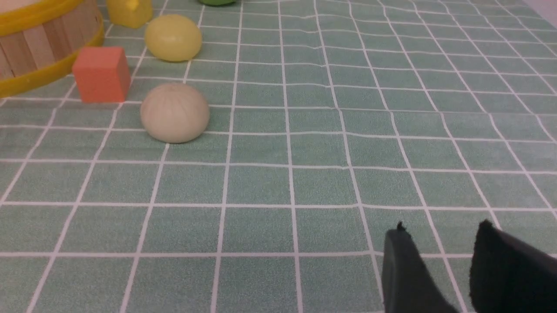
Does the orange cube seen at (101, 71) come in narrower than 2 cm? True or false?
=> false
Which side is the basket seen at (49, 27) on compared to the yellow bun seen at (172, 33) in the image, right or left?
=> left
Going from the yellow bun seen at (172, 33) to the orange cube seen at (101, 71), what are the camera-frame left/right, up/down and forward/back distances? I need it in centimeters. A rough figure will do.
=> 4 cm left / 5 cm down / 6 cm back
